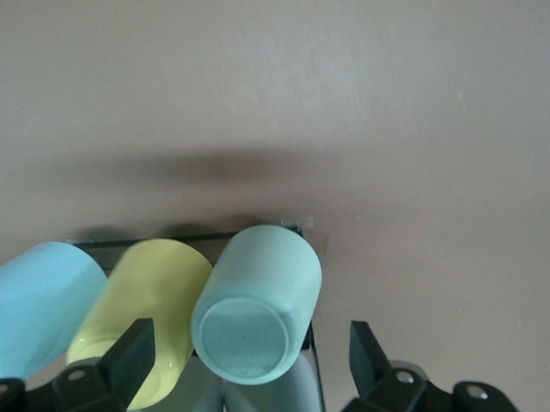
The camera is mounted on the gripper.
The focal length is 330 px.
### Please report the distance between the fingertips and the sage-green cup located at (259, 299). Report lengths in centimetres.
1.4 cm

